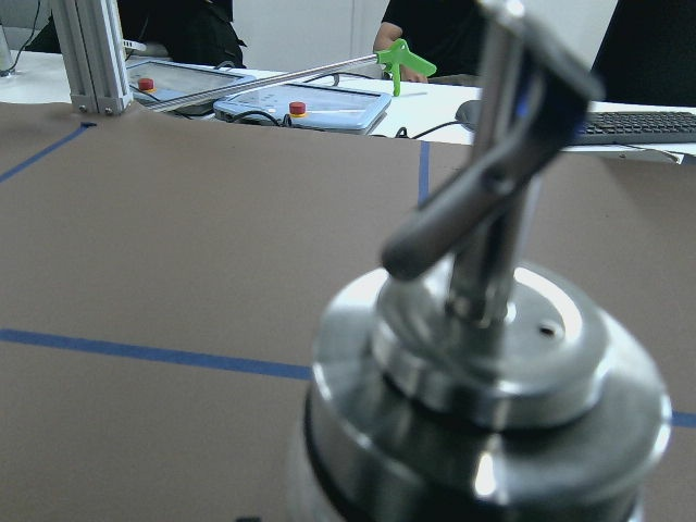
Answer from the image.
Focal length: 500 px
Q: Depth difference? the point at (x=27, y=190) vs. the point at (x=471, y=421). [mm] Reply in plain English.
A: Just about 393 millimeters.
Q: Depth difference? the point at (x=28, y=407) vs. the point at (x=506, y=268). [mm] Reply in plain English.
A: Just about 193 millimeters.
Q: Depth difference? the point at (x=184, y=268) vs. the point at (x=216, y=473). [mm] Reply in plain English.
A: Just about 135 millimeters.
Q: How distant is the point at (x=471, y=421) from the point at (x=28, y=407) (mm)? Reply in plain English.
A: ~274 millimeters
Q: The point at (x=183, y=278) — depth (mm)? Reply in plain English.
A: The depth is 361 millimeters.
